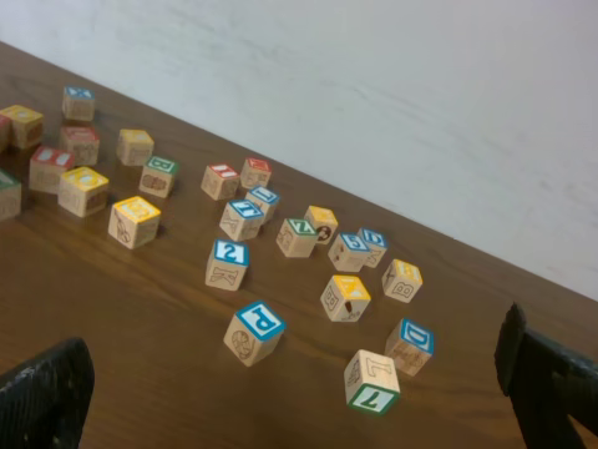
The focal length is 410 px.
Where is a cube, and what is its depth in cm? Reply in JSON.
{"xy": [257, 328], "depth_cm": 28.9}
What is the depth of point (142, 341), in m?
0.282
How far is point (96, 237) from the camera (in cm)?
34.6
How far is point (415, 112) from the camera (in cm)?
56.0
